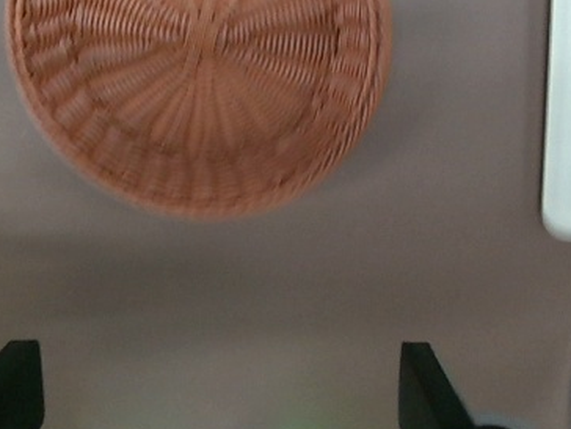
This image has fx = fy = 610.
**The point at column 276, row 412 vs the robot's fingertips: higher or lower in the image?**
lower

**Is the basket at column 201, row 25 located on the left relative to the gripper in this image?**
yes

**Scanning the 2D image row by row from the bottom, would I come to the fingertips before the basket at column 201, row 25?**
yes

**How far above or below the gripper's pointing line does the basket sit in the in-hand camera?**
10 cm up

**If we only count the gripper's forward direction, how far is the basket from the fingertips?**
~36 cm

